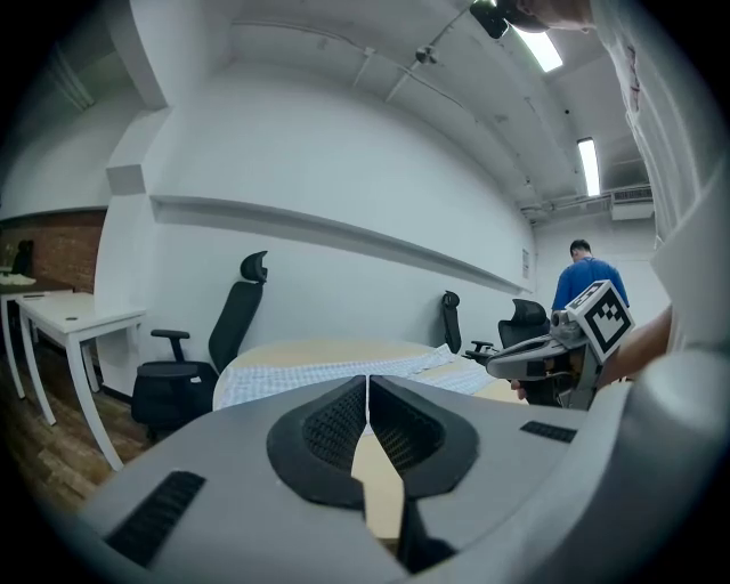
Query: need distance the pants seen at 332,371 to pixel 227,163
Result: About 4.6 feet.
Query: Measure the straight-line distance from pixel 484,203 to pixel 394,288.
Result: About 6.3 feet.
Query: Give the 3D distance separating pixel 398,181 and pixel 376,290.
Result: About 3.2 feet.
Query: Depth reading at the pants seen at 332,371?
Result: About 1.7 feet.
